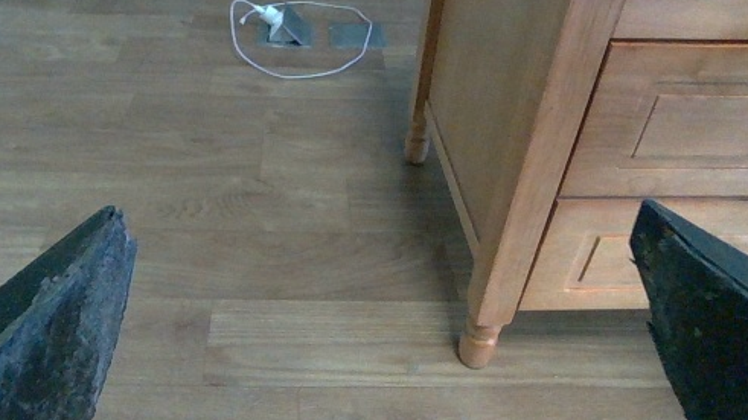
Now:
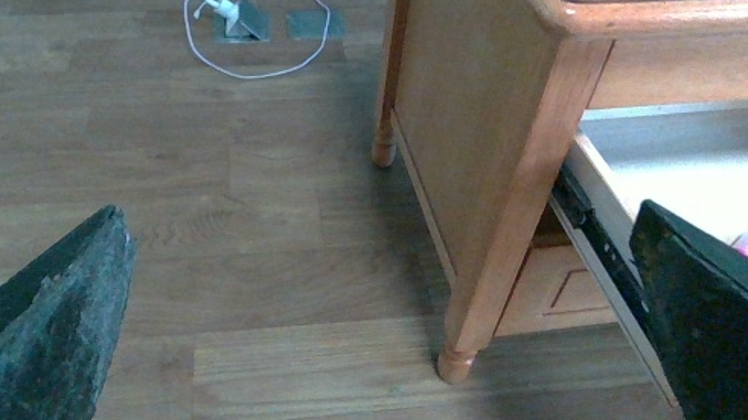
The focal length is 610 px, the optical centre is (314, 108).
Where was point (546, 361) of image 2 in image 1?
[574, 356]
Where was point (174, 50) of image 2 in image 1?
[218, 50]
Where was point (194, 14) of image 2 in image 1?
[240, 20]
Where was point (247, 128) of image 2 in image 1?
[283, 121]
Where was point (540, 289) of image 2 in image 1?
[566, 255]
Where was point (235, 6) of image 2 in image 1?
[280, 13]
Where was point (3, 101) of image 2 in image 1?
[53, 83]
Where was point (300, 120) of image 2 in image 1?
[336, 118]
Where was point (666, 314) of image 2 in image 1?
on the gripper
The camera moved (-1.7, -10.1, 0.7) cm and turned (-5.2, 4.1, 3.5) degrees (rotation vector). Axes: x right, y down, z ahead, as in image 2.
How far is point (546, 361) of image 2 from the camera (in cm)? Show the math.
In image 1: (574, 356)
Lens distortion: small
Without the rotation = (574, 356) rotated by (5.2, -4.1, -3.5) degrees = (529, 274)
Disparity in y = 274 - 361 = -87 px
Pixels from centre = 274 - 108 = 166 px
Depth = (focal length × move down - pixels from centre × move ahead) / disparity = (610 × (-10.1) - 166 × 0.7) / (-87) = (-6161 - 116.2) / (-87) = -6277.2 / (-87) = 72.2 cm
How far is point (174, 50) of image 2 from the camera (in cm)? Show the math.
In image 1: (218, 50)
Lens distortion: small
Without the rotation = (218, 50) rotated by (5.2, -4.1, -3.5) degrees = (166, 0)
Disparity in y = 0 - 50 = -50 px
Pixels from centre = 0 - 108 = -108 px
Depth = (focal length × move down - pixels from centre × move ahead) / disparity = (610 × (-10.1) - (-108) × 0.7) / (-50) = (-6161 - (-75.6)) / (-50) = -6085.4 / (-50) = 121.7 cm
